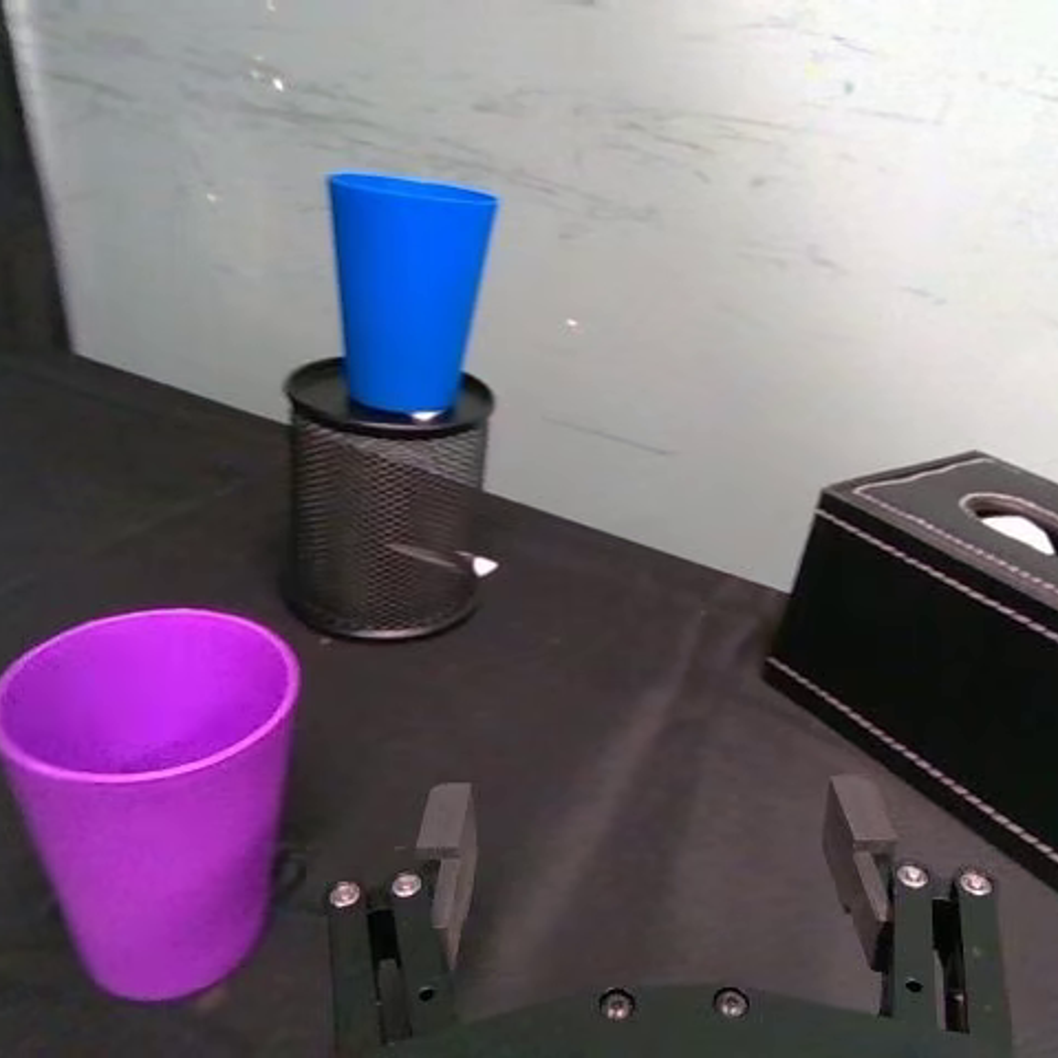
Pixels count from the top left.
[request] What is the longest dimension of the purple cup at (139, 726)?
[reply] 0.094 m
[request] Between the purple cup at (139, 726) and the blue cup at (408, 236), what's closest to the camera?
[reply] the purple cup
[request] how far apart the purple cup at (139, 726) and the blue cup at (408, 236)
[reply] 0.181 m
